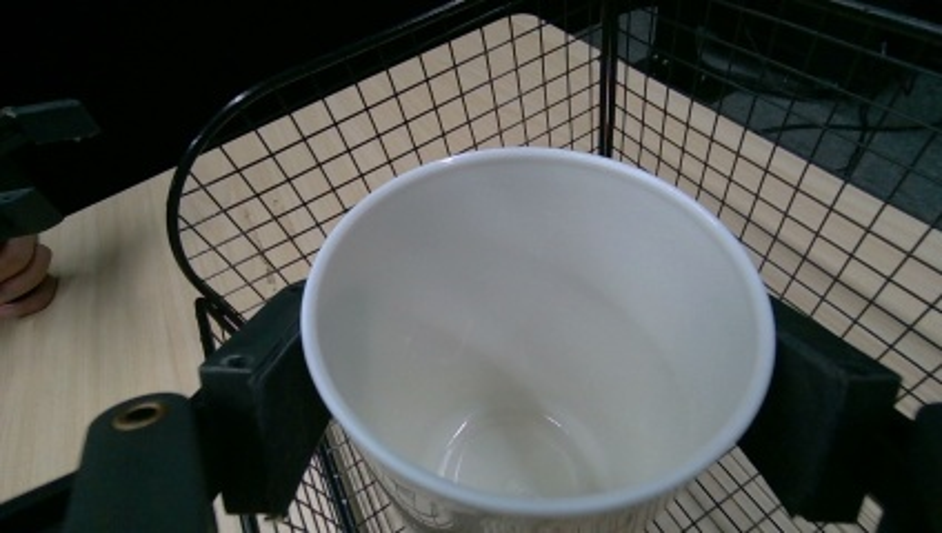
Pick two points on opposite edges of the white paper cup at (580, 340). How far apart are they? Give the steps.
True size ~ 6.1 cm
Endpoints: (303, 340), (774, 340)
Apparent size = 774 - 303 = 471 px
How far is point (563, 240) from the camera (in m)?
0.095
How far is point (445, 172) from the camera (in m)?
0.084
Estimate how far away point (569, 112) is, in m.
0.346
